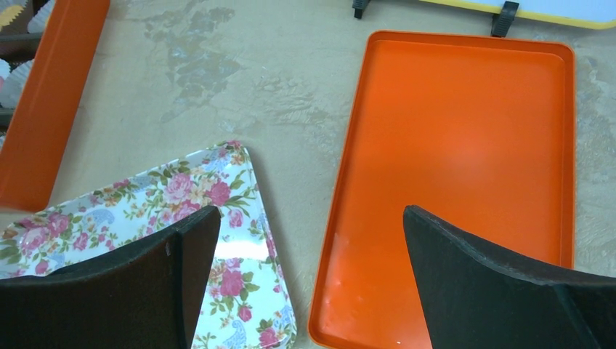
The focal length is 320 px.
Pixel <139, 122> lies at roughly 38 cm from the camera.
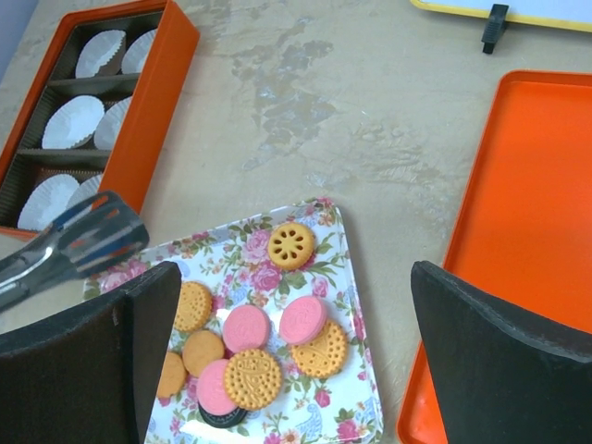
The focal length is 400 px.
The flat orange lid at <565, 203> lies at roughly 30 cm from the camera.
